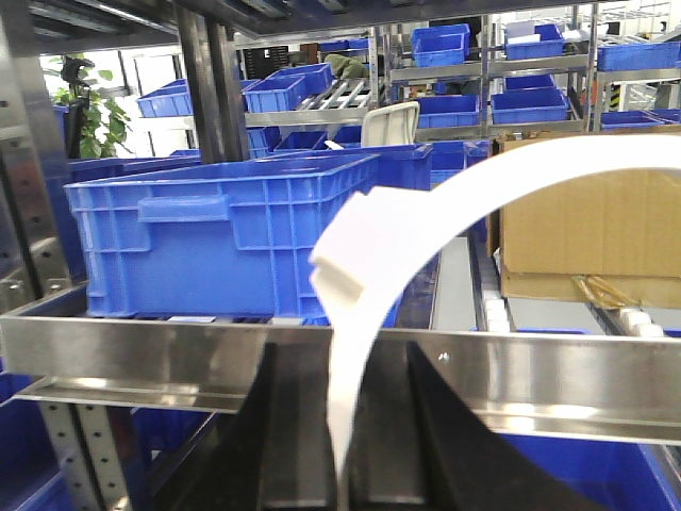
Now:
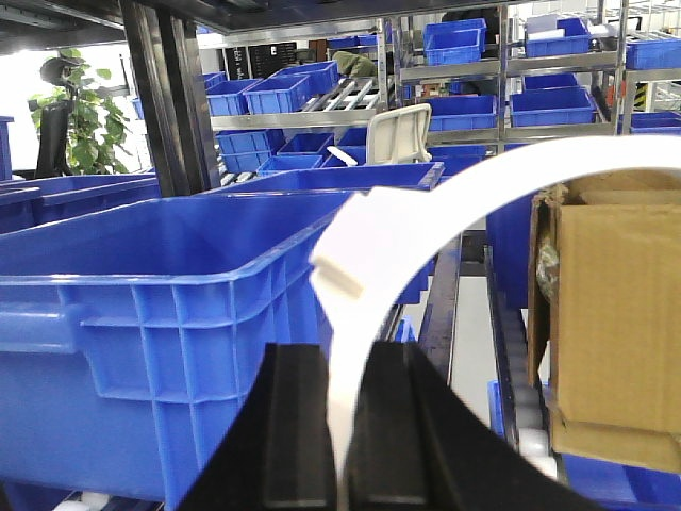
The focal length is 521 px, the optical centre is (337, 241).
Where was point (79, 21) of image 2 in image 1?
[133, 27]
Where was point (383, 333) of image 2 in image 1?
hidden
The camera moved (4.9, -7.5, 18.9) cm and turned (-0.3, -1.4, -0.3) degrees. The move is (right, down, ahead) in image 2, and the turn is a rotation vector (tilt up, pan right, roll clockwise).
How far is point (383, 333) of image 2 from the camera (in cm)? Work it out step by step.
In image 1: hidden, so can't triangulate
Estimated depth: about 68.5 cm
